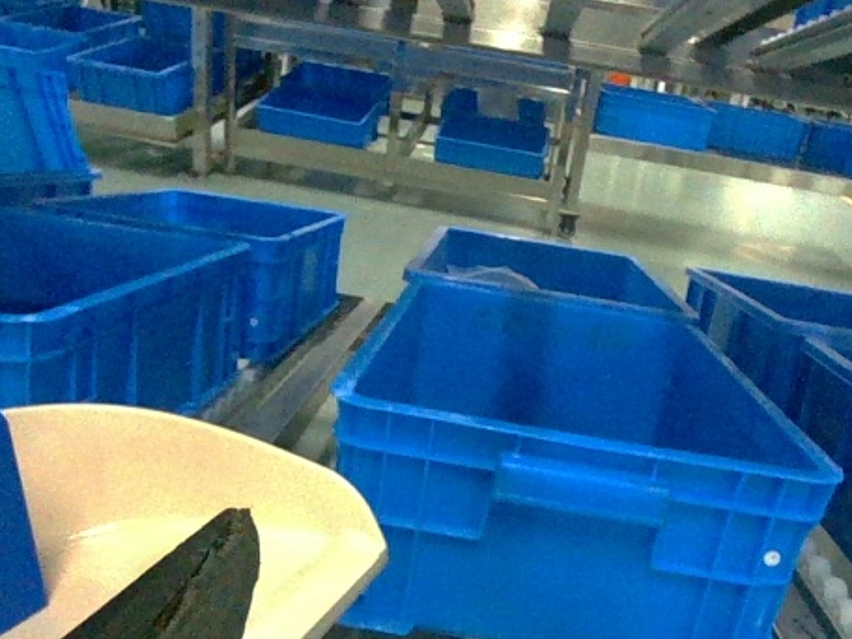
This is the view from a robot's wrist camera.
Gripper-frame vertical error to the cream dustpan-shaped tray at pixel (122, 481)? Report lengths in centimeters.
It's 14.3 cm down.
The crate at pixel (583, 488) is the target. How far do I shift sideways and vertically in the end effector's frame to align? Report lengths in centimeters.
You'd move 5.0 cm right and 20.1 cm down.
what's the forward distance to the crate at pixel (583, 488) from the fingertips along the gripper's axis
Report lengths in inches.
I'd say 10.3 in.
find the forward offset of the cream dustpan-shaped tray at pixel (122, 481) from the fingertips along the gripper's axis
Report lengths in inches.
Still 7.5 in.
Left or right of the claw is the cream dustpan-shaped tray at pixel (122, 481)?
Left!
